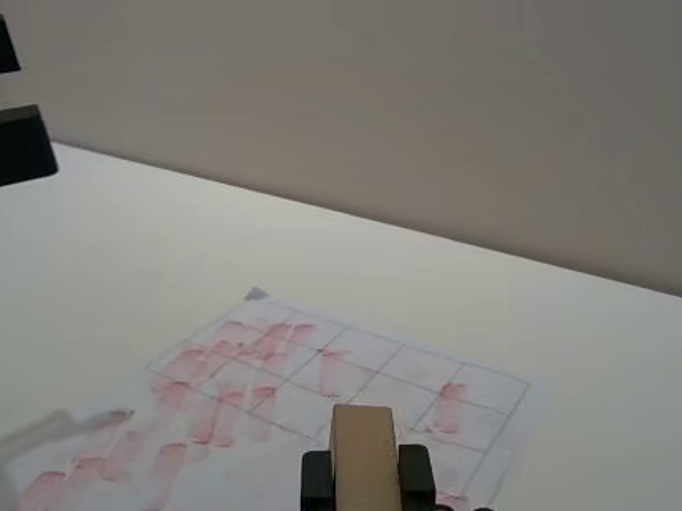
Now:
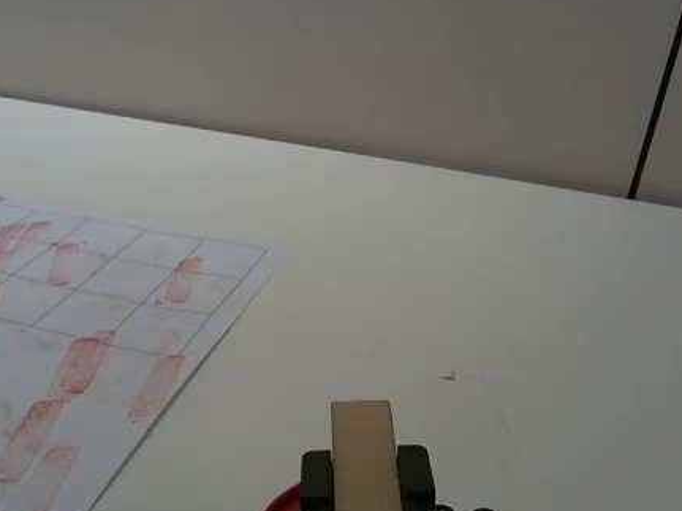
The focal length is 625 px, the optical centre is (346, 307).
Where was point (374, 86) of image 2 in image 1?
[635, 217]
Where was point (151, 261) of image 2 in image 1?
[415, 382]
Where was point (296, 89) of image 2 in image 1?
[548, 212]
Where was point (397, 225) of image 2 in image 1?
[667, 371]
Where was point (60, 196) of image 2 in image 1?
[319, 300]
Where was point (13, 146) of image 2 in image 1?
[268, 241]
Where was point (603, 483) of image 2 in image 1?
out of view
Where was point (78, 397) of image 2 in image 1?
out of view
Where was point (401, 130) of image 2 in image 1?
[658, 263]
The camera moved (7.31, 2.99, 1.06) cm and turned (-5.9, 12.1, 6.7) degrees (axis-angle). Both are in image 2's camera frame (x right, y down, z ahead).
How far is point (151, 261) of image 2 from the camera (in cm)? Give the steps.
Same point in image 1: (415, 382)
Lens distortion: small
Without the rotation = (415, 382) rotated by (5.9, -12.1, -6.7) degrees = (287, 316)
Shift in x = 287 − 151 = 136 px
Pixels from centre = 287 − 346 = -59 px
Depth = (focal length × move right − pixels from centre × move ahead) ÷ shift = (625 × 7.31 − (-59) × 1.06) ÷ 136 = (4568.75 − (-62.54)) ÷ 136 = 4631.29 ÷ 136 = 34.1 cm
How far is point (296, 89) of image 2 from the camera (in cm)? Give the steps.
Same point in image 1: (548, 212)
Lens distortion: small
Without the rotation = (548, 212) rotated by (5.9, -12.1, -6.7) degrees = (397, 135)
Shift in x = 397 − 296 = 101 px
Pixels from centre = 397 − 346 = 51 px
Depth = (focal length × move right − pixels from centre × move ahead) ÷ shift = (625 × 7.31 − 51 × 1.06) ÷ 101 = (4568.75 − 54.06) ÷ 101 = 4514.69 ÷ 101 = 44.7 cm
